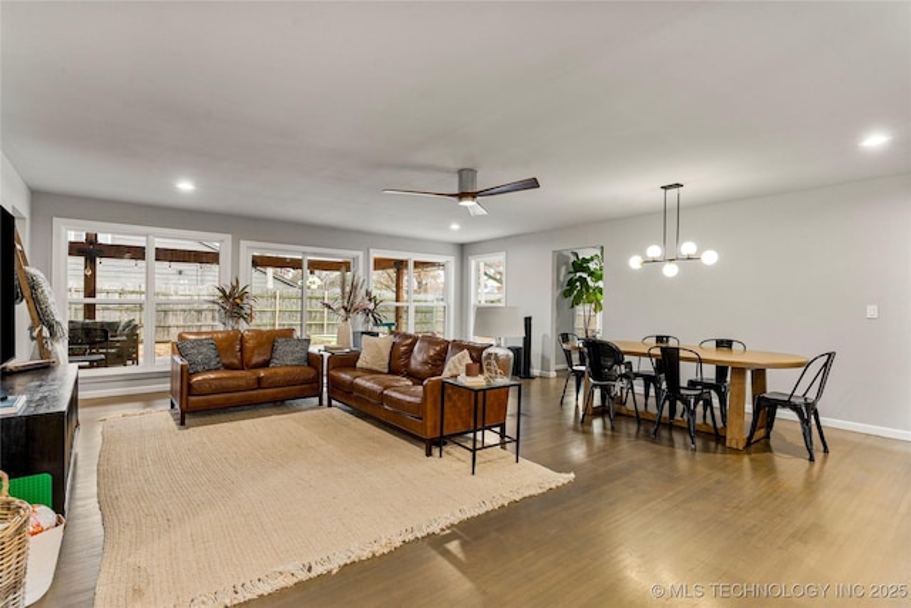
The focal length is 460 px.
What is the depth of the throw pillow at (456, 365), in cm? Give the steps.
Edge pixels: (445, 362), (472, 362)
Real size ≈ 22.8 cm
Size in the image = 472 - 445 = 27 px
Distance from the camera = focal length · real size / size in the image = 460 · 22.8 / 27 = 388.4 cm
